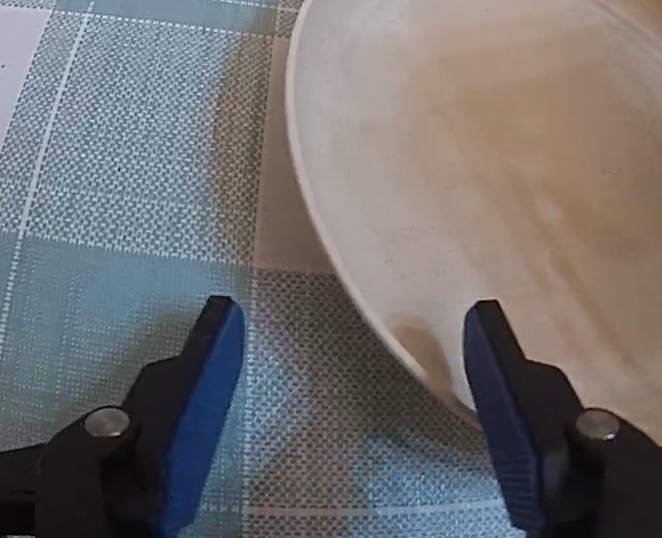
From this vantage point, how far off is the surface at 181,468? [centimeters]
8.1 cm

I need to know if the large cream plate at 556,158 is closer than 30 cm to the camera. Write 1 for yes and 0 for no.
1

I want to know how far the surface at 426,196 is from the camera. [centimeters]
15.8 cm

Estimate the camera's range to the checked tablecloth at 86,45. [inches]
6.0 in

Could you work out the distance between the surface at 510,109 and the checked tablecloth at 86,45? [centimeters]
13.5 cm

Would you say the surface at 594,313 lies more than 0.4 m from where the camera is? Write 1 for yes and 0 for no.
0

